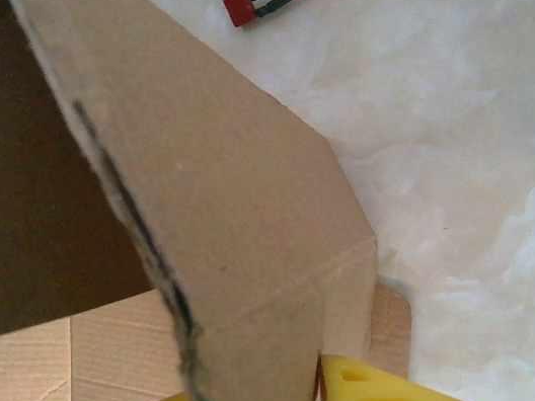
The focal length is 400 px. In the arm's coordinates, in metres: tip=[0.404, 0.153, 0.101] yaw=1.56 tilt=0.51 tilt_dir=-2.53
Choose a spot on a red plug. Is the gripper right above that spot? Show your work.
Red plug: pixel (239, 6)
Where the gripper would land: (363, 301)
Offset right in the picture ≈ -0.057 m
Offset up in the picture ≈ 0.129 m
Picture right, in the arm's axes = (cos(yaw), sin(yaw)) = (cos(1.56), sin(1.56)) = (0.011, 1.000)
Picture up, in the arm's axes = (-sin(yaw), cos(yaw)) = (-1.000, 0.011)
Move = offset right × picture right + offset up × picture up = -0.057 × (0.011, 1.000) + 0.129 × (-1.000, 0.011) = (-0.130, -0.056) m
Goal = tip + move = (0.404, 0.153) + (-0.130, -0.056) = (0.274, 0.097) m
Distance to move = √((-0.130)² + (-0.056)²) = 0.142 m
Lined up (within 0.02 m)? 0.142 ≥ 0.02, so no
